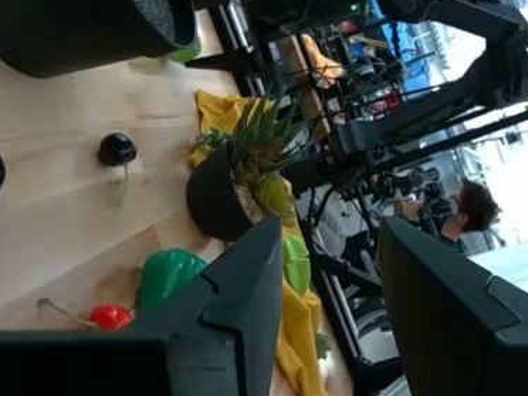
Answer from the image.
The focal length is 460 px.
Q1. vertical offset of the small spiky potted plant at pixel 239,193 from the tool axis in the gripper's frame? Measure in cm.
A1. It's 11.6 centimeters down in the gripper's frame.

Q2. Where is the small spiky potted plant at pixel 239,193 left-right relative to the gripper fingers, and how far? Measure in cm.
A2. Roughly 6.3 centimeters to the left.

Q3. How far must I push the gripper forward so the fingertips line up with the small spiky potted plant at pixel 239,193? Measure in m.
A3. That'd be 0.286 meters.

